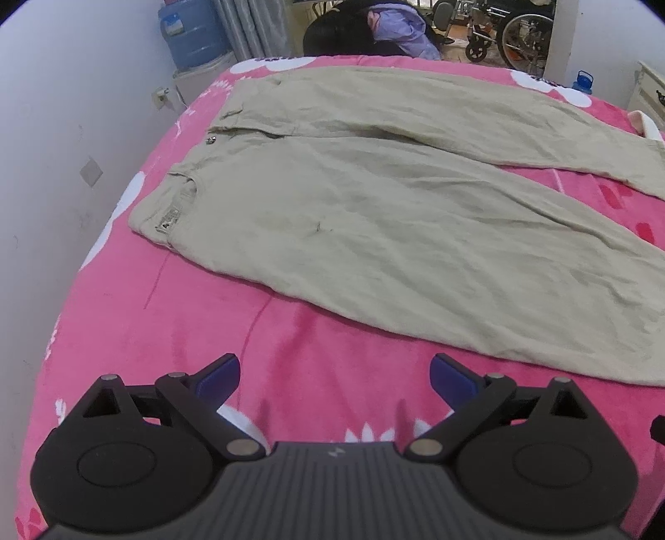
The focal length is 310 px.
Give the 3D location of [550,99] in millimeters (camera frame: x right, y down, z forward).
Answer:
(366, -315, 357)

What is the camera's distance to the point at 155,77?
988mm

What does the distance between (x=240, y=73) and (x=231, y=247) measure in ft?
1.62

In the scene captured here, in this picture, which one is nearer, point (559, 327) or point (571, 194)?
point (559, 327)

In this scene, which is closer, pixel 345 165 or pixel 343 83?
pixel 345 165

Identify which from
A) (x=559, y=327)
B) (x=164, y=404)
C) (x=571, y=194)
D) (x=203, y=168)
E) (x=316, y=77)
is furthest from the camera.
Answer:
(x=316, y=77)

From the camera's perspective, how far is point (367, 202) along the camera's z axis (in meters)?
0.30

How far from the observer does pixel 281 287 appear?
10.33 inches

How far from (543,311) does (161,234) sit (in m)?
0.40

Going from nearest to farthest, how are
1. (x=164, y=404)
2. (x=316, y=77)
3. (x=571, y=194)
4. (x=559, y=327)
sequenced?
(x=164, y=404)
(x=559, y=327)
(x=571, y=194)
(x=316, y=77)

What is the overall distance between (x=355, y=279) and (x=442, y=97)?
0.34 metres

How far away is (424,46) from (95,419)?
1.06m

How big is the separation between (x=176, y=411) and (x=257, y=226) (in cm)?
24.9

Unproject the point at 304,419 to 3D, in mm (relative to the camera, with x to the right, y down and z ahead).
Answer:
(-22, 100, 214)

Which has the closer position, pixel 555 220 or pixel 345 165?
pixel 555 220

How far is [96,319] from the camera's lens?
0.28m

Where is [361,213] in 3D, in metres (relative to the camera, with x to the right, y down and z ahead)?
(0.026, -0.069, 0.293)

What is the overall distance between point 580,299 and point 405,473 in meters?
0.27

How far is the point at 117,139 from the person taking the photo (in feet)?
3.02

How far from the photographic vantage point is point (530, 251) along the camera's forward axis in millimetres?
249

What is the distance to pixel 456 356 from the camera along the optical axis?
221 millimetres

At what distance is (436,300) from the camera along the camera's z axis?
24.1 centimetres

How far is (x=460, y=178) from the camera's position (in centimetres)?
29.3
